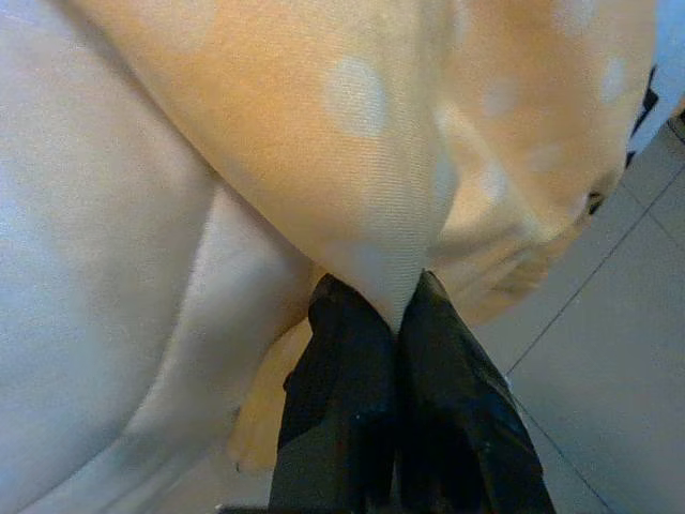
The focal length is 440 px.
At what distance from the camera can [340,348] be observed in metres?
0.064

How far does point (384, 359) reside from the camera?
65 millimetres

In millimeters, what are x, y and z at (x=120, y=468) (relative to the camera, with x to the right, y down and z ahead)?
(-52, 48, 100)

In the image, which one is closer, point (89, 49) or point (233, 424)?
point (89, 49)

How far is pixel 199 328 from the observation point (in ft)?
0.307

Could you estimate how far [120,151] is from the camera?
0.232ft

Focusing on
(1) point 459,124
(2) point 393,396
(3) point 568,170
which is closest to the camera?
(2) point 393,396

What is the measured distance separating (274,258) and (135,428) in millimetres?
49

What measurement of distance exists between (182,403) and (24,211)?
0.056 metres

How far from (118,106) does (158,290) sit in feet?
0.111

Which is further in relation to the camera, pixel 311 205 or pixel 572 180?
pixel 572 180

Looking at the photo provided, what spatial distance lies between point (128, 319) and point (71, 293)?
0.012 meters

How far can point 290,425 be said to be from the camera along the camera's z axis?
6.1 centimetres

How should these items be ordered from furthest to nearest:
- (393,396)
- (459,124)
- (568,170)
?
(568,170), (459,124), (393,396)

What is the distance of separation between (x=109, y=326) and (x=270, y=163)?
46mm

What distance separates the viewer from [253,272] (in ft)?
0.300

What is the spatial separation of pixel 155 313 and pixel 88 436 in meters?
0.028

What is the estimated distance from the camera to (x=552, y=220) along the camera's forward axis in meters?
0.136

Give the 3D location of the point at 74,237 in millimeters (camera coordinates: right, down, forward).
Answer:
(-45, -4, 72)

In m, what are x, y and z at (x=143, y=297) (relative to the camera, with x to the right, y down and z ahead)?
(-0.038, 0.007, 0.083)

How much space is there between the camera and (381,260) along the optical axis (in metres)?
0.067

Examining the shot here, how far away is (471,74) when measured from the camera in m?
0.102

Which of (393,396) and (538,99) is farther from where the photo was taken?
(538,99)
